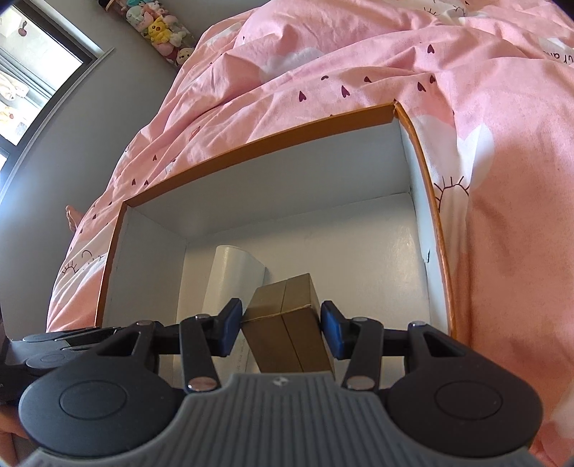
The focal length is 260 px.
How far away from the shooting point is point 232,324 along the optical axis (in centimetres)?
11.4

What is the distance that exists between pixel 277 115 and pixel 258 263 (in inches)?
7.71

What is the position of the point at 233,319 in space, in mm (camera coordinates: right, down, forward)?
(-22, 35, 117)

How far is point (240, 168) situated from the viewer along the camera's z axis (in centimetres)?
22.8

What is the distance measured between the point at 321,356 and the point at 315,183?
16.0 cm

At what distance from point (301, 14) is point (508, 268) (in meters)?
0.491

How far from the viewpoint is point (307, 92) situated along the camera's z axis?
0.987 ft

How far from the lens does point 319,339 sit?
0.126 metres

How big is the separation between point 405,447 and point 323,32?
51.7cm

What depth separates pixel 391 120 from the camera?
0.165m

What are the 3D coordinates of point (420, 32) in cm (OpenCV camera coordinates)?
(19.0, -28.7, 24.6)

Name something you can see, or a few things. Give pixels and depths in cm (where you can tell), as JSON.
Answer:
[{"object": "window", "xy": [28, 72]}, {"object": "gold box", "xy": [287, 323], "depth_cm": 12.7}, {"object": "white box", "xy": [233, 280], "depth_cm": 23.9}, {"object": "orange-rimmed box", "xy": [250, 151], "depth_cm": 20.9}]

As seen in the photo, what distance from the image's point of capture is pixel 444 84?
0.220 metres

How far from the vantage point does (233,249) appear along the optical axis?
9.65 inches

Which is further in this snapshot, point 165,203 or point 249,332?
point 165,203

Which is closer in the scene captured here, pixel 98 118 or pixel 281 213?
pixel 281 213

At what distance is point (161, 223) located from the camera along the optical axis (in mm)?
322

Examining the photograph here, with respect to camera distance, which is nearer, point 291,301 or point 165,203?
point 291,301
